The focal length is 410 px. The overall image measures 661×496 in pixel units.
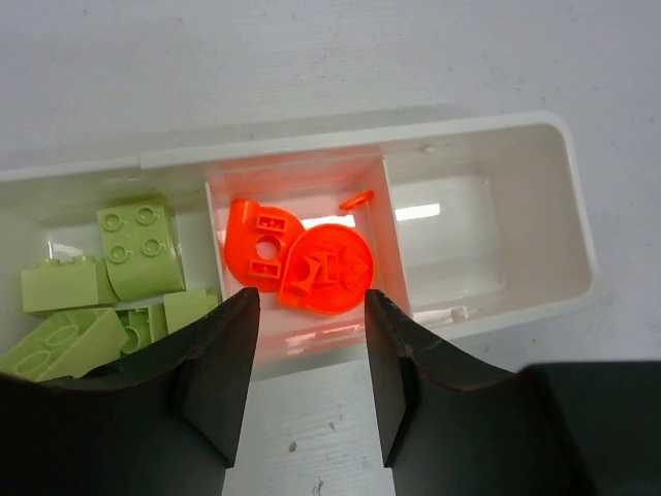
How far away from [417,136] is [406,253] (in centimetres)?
7.7

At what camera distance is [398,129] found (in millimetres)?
183

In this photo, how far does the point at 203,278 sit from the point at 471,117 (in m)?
0.19

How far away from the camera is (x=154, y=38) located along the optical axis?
22.9 centimetres

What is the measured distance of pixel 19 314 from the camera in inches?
7.02

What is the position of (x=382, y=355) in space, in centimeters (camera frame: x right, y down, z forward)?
(1.3, 2.7, 10.8)

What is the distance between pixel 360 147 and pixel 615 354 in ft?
0.72

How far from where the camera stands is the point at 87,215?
0.20 meters

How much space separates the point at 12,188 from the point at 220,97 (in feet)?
0.38

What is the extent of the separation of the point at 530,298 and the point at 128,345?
206 mm

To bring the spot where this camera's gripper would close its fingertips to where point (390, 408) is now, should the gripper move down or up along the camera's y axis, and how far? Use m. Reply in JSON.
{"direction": "down", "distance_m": 0.021}

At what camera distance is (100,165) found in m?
0.16

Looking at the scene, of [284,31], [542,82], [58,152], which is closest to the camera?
[58,152]

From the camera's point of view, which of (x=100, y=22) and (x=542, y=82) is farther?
(x=542, y=82)

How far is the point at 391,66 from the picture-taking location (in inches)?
9.93

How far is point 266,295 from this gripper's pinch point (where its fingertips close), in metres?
0.08

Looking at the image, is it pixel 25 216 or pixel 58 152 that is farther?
pixel 58 152

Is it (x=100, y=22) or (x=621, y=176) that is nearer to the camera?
(x=100, y=22)

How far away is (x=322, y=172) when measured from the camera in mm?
206

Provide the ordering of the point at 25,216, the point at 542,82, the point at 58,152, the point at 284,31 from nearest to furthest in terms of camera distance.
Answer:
the point at 25,216 < the point at 58,152 < the point at 284,31 < the point at 542,82

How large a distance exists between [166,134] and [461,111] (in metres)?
0.18

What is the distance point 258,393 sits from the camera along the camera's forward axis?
0.730 feet

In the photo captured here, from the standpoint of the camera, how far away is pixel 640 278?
10.58 inches

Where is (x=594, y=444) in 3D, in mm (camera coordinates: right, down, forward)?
(20, 15, 31)

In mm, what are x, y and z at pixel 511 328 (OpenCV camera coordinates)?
(111, 46, 250)

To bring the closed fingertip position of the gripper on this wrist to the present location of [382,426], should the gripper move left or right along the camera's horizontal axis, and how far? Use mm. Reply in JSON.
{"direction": "right", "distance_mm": 20}

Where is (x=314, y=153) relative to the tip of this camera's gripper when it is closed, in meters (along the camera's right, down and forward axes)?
(-0.002, -0.061, 0.030)
